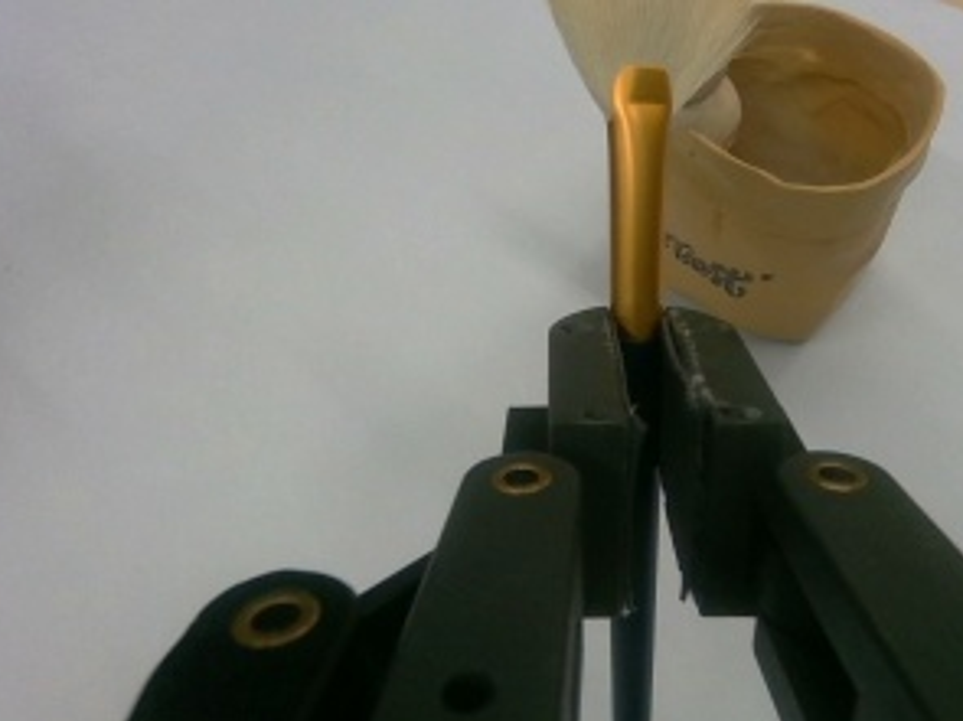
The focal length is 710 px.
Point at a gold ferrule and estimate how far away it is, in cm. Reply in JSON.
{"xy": [641, 106], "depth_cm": 8.4}
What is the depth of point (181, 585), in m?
0.223
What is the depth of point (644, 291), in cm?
9.1
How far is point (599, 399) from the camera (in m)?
0.083
